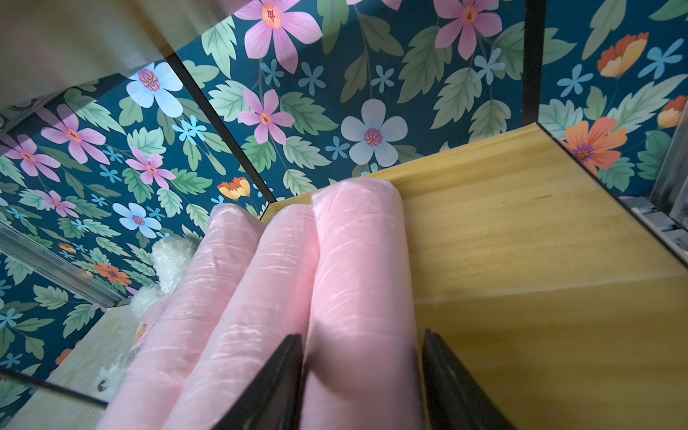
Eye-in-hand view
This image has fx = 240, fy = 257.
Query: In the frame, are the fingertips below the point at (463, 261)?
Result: Yes.
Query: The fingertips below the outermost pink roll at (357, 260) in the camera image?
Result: Yes.
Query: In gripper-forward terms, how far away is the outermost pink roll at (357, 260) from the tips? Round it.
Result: Approximately 3 centimetres.
